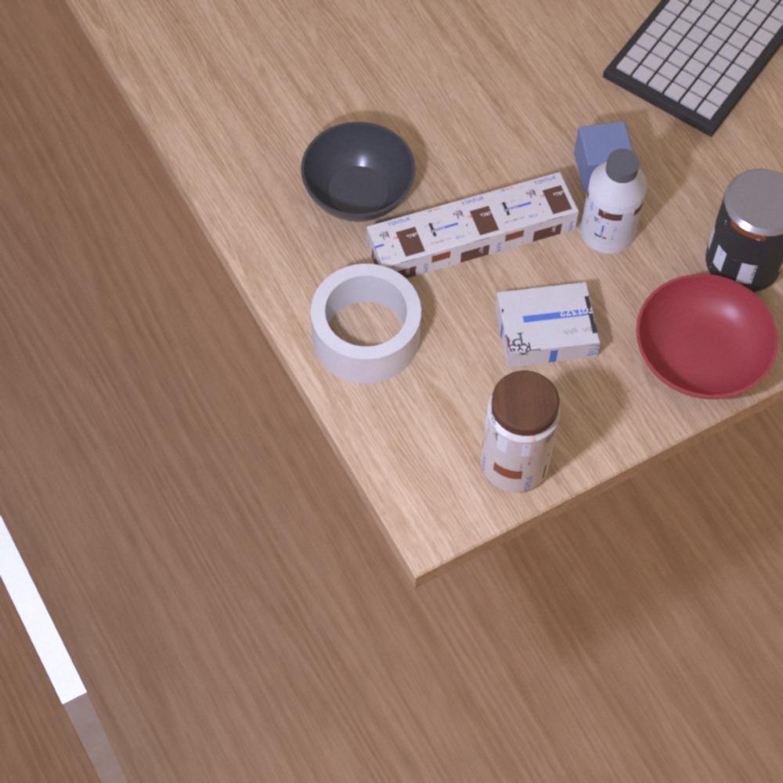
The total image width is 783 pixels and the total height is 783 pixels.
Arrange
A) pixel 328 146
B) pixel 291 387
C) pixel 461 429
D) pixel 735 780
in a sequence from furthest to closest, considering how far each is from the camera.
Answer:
pixel 291 387, pixel 735 780, pixel 328 146, pixel 461 429

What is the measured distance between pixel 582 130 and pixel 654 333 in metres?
0.220

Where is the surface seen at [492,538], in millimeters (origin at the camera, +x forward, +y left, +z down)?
(1565, -90, 131)

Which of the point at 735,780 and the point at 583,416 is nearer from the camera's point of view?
the point at 583,416

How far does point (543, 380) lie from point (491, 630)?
84.7 centimetres

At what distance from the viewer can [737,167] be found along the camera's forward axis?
175.3 cm

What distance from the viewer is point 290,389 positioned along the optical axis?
2.436 metres

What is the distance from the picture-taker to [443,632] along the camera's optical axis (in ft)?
7.461

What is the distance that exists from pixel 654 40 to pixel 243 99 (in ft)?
1.405

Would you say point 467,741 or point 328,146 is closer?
point 328,146

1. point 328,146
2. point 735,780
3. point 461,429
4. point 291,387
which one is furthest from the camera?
point 291,387

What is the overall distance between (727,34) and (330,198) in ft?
1.491

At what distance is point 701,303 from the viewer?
166.6cm

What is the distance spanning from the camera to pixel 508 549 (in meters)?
2.329

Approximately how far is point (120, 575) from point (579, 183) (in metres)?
0.903

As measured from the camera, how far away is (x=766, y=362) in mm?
1622

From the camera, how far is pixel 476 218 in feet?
5.512

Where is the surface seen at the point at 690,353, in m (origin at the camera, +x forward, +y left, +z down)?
(1.649, -0.283, -0.036)

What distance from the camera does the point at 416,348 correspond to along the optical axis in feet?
5.381

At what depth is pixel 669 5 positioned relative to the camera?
71.93 inches

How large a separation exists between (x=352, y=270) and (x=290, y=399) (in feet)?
2.660

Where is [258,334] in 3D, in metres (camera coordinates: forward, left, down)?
(2.476, 0.188, -0.080)
